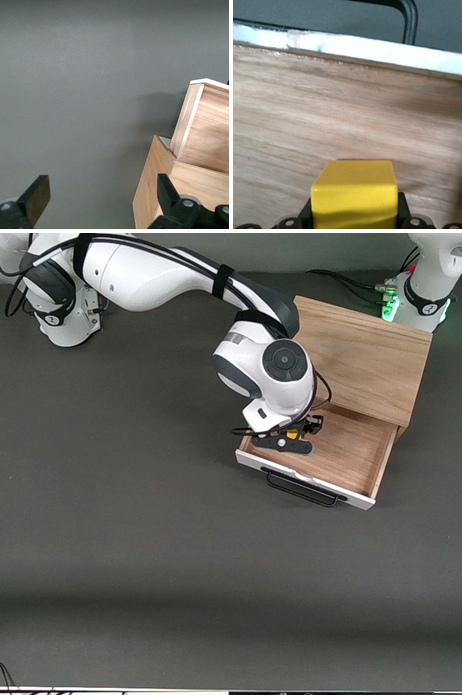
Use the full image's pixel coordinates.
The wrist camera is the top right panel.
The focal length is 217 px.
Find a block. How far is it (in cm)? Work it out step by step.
Location: (354, 210)
Endpoints: (312, 211), (397, 211)
Size in the image = 397 − 312 = 85 px
Physical size ≈ 5.0 cm
Depth = focal length × physical size / size in the image = 217 × 5.0 / 85 = 12.8 cm
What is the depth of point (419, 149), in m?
0.17
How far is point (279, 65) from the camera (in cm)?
13.0
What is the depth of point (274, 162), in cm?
18.1
